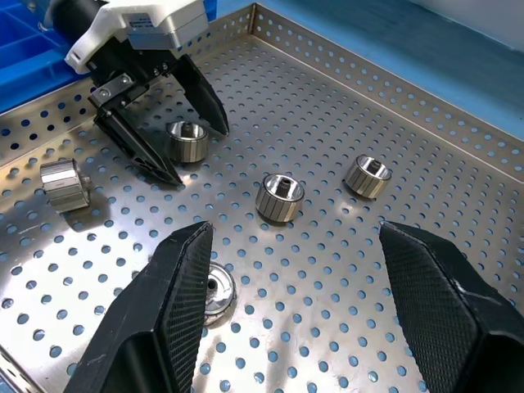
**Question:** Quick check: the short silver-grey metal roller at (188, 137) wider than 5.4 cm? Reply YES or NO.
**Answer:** NO.

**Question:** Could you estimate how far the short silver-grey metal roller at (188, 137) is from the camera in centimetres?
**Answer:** 27.4

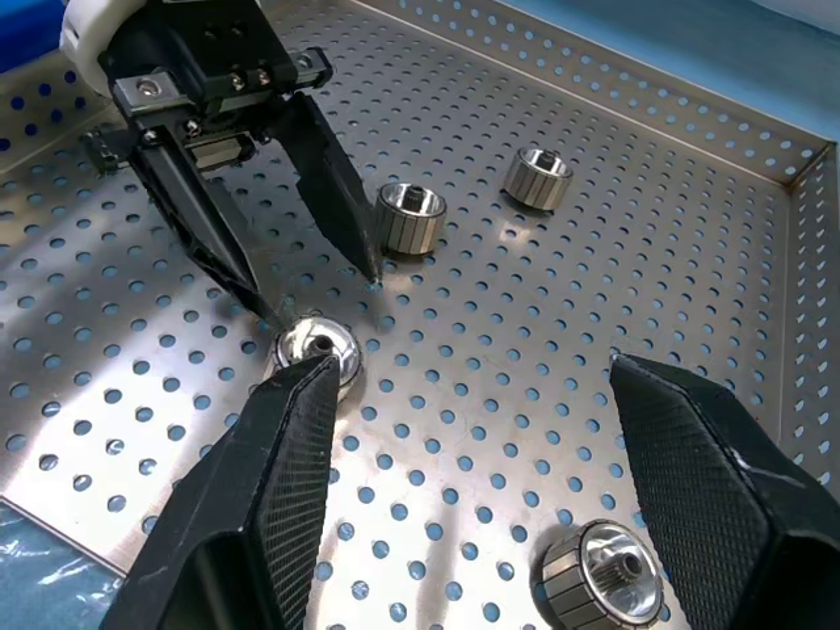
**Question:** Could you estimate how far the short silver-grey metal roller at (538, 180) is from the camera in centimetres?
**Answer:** 28.3

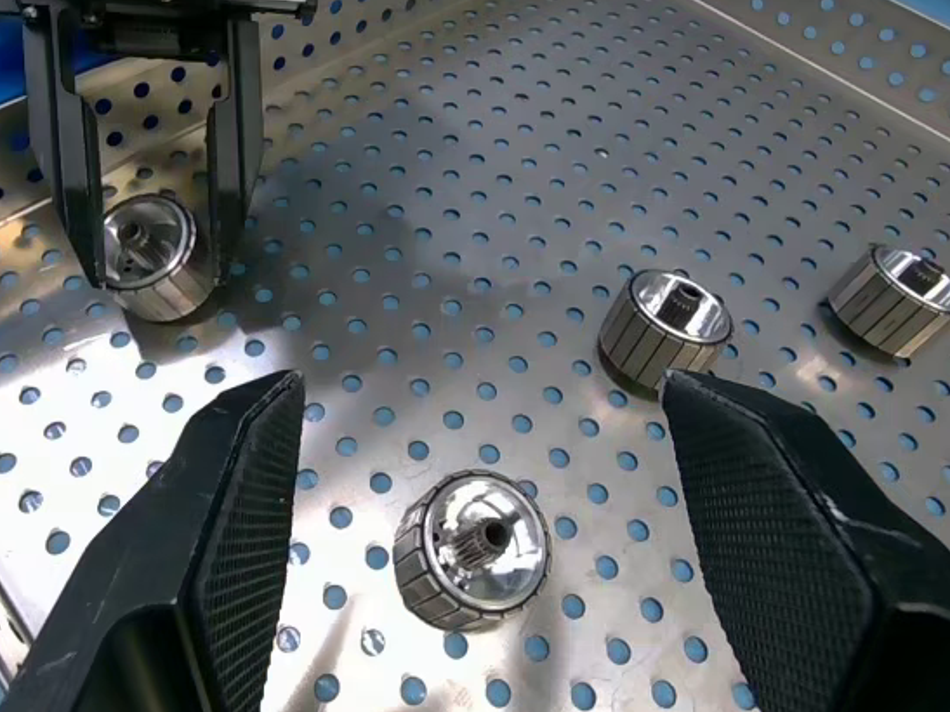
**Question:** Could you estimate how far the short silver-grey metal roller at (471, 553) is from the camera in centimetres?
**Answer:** 16.4

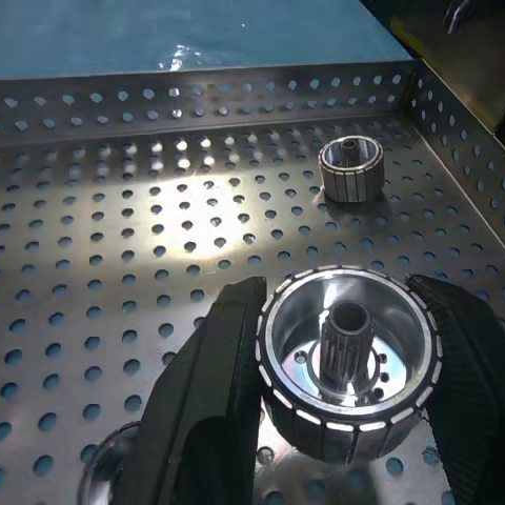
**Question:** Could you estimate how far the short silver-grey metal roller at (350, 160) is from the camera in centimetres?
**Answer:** 22.5

